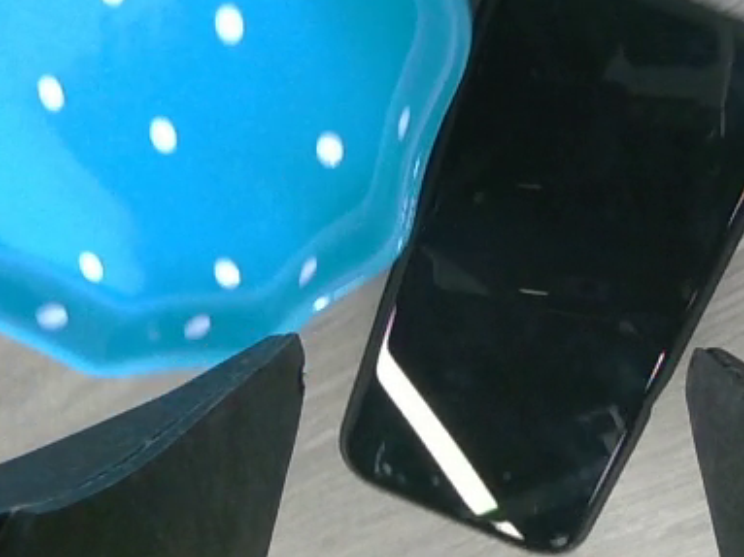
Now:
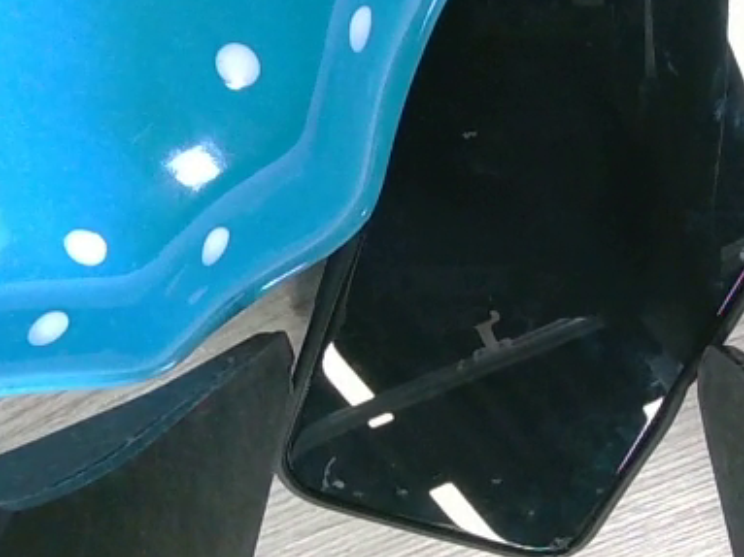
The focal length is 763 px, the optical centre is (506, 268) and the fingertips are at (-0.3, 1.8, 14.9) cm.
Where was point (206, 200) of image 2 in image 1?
[305, 241]
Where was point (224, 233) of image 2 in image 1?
[314, 263]
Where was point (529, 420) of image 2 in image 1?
[528, 419]
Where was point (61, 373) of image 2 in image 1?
[204, 359]
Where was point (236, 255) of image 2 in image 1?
[320, 277]
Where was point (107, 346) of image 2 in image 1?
[235, 341]
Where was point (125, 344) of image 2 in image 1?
[246, 339]
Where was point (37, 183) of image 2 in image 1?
[201, 223]
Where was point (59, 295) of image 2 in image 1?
[206, 305]
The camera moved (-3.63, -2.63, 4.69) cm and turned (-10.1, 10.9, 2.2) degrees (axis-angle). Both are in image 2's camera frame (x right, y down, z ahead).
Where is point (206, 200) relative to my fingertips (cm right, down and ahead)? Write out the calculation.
Match in image 1: (305, 241)
Lens distortion: small
With the camera's turn undone = (305, 241) rotated by (10.1, -10.9, -2.2) degrees = (129, 108)
Parallax in y = 108 - 200 = -92 px
Pixels from centre = 108 - 268 = -160 px
Depth = (focal length * move down - pixels from centre * move ahead) / parallax = (763 * (-2.63) - (-160) * 4.69) / (-92) = (-2006.69 - (-750.4)) / (-92) = -1256.29 / (-92) = 13.7 cm
Right of the camera = (x - centre x) * depth / focal length = (206 - 506) * 13.7 / 763 = -5.4 cm
Down from the camera = (y - centre y) * depth / focal length = (200 - 268) * 13.7 / 763 = -1.2 cm
Offset = (right, down, depth) - fingertips = (-5.4, -1.2, 13.7) - (-0.3, 1.8, 14.9) = (-5.1, -3.0, -1.2) cm
Would closing now pinch that exact spot? no
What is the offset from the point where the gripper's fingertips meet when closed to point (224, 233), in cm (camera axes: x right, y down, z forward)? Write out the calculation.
Match in image 1: (314, 263)
Lens distortion: small
With the camera's turn undone = (314, 263) rotated by (10.1, -10.9, -2.2) degrees = (142, 132)
Parallax in y = 132 - 233 = -101 px
Pixels from centre = 132 - 268 = -136 px
Depth = (focal length * move down - pixels from centre * move ahead) / parallax = (763 * (-2.63) - (-136) * 4.69) / (-101) = (-2006.69 - (-637.84)) / (-101) = -1368.85 / (-101) = 13.6 cm
Right of the camera = (x - centre x) * depth / focal length = (224 - 506) * 13.6 / 763 = -5.0 cm
Down from the camera = (y - centre y) * depth / focal length = (233 - 268) * 13.6 / 763 = -0.6 cm
Offset = (right, down, depth) - fingertips = (-5.0, -0.6, 13.6) - (-0.3, 1.8, 14.9) = (-4.7, -2.4, -1.3) cm
Would closing now pinch that exact spot? no
